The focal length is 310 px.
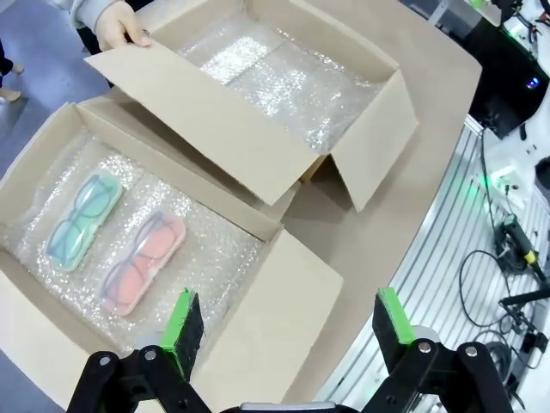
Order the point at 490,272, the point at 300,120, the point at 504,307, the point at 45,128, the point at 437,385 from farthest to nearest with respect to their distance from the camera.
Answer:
the point at 490,272
the point at 504,307
the point at 300,120
the point at 45,128
the point at 437,385

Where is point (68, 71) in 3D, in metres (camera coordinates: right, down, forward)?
(-1.272, -0.860, 1.490)

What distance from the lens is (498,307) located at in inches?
25.58

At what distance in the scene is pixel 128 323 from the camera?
0.386 meters

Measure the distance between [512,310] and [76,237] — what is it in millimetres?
953

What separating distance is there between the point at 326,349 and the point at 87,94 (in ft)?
5.814

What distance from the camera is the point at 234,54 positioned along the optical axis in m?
0.536

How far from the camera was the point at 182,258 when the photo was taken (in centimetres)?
43.1

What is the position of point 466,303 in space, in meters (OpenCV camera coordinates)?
(0.468, 0.224, 0.638)

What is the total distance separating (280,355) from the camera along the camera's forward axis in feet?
1.083

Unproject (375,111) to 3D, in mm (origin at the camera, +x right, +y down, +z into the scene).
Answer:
(159, -157, 457)

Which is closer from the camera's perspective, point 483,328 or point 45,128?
point 45,128

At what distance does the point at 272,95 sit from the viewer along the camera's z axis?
0.523 meters

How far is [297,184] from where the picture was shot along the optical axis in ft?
1.527

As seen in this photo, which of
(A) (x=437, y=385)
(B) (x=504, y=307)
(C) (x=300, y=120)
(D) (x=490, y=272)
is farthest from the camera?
(D) (x=490, y=272)

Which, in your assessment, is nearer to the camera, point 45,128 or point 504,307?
point 45,128

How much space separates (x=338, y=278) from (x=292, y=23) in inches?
19.28

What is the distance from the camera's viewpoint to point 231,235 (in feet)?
1.489

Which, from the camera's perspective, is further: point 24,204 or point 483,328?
point 483,328

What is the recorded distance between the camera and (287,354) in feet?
1.098

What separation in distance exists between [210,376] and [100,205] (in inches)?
11.91

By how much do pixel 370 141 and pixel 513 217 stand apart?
22.83 inches

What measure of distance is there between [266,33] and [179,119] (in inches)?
13.01
